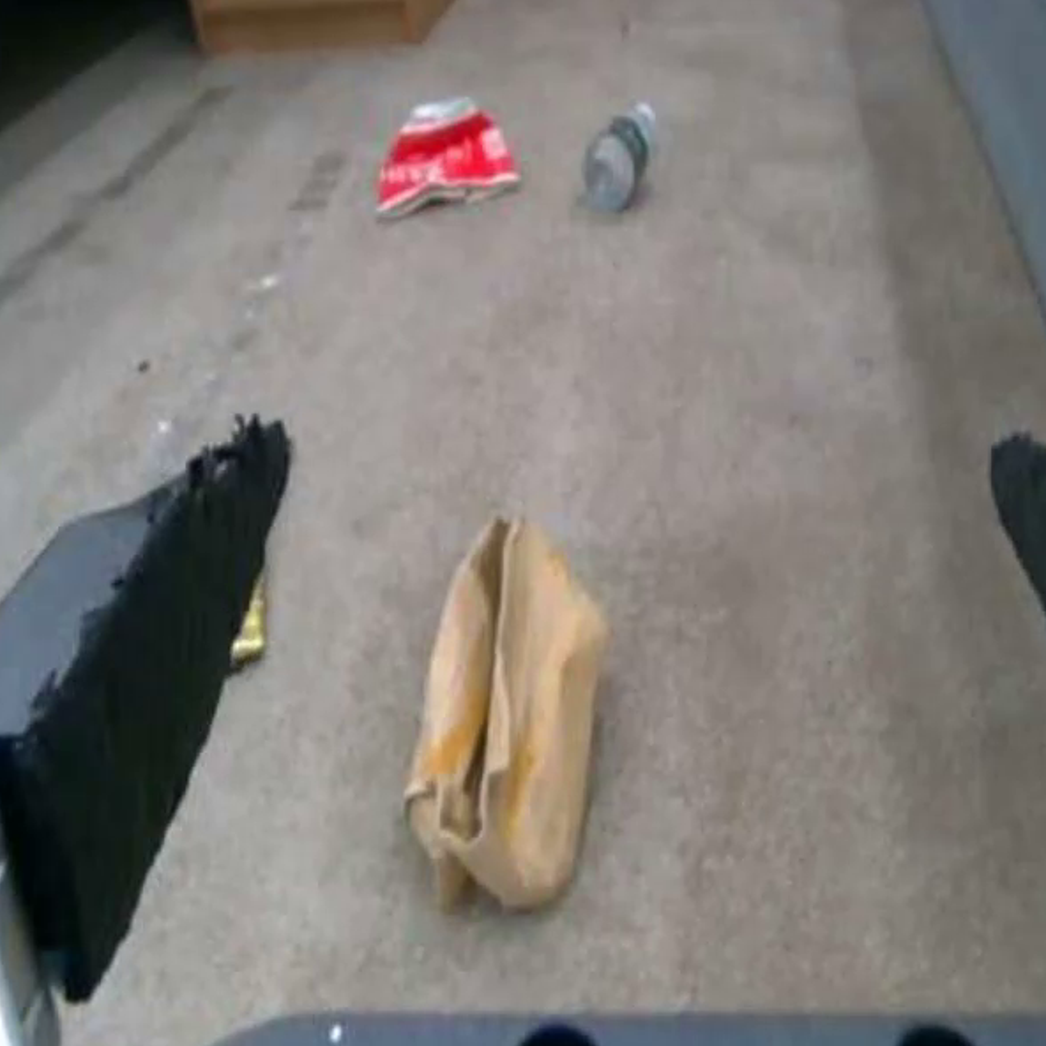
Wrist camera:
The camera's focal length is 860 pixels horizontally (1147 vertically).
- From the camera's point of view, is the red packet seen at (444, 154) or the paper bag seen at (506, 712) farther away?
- the red packet
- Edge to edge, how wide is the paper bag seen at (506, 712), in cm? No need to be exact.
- ~9 cm
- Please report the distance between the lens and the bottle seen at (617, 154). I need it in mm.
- ~920 mm
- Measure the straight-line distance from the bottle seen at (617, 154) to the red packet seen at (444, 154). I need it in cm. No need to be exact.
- ~22 cm
